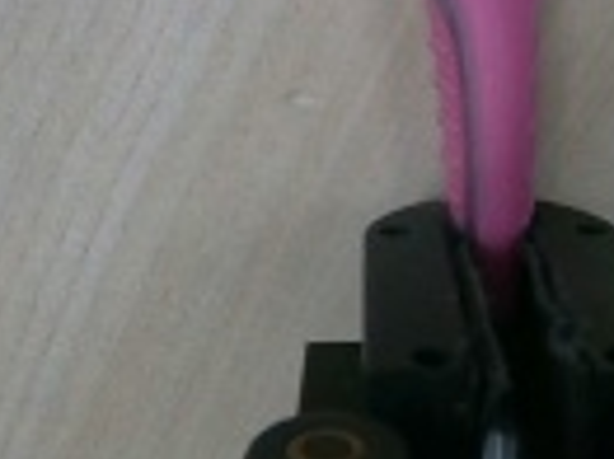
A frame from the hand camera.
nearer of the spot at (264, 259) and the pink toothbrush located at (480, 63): the pink toothbrush located at (480, 63)
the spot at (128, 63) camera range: 111 mm
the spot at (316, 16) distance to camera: 106 mm
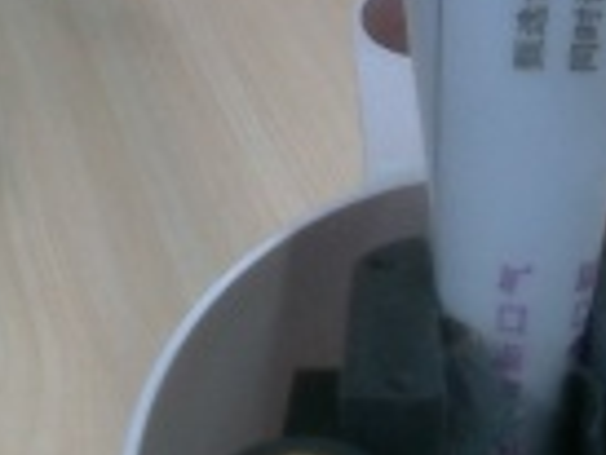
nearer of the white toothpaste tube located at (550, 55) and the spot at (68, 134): the white toothpaste tube located at (550, 55)
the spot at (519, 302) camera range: 81 mm
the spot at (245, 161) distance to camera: 264 mm
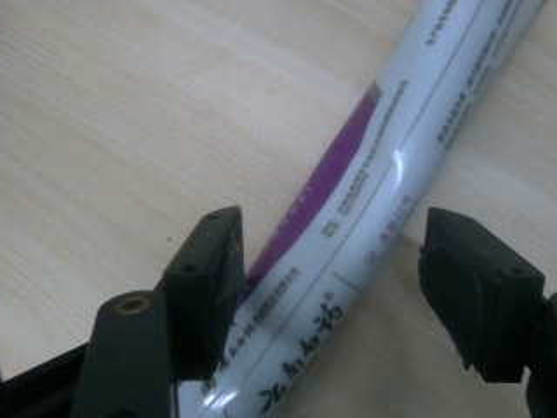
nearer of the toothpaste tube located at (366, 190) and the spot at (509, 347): the spot at (509, 347)
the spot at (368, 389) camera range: 122 mm
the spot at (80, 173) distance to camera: 155 mm
